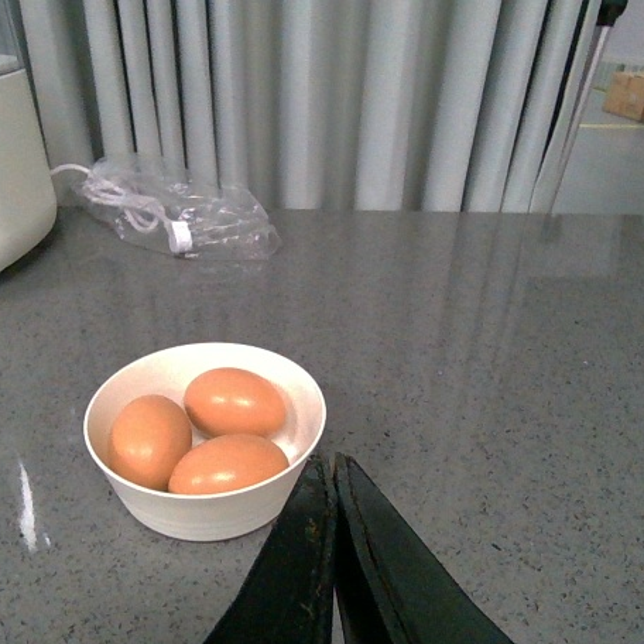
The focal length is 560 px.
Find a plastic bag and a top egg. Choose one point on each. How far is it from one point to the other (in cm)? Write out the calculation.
Plastic bag: pixel (160, 211), depth: about 57.2 cm
Top egg: pixel (229, 401), depth: about 29.8 cm
Gap in the image plane: about 19.0 cm
Depth gap = 57.2 - 29.8 = 27.4 cm
Straight-line distance = sqrt(gap in the image plane^2 + depth gap^2) = sqrt(19.0^2 + 27.4^2) = 33.3 cm
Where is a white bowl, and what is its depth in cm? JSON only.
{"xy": [232, 514], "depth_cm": 24.5}
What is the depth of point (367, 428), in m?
0.339
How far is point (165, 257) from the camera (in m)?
0.554
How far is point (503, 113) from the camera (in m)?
0.615
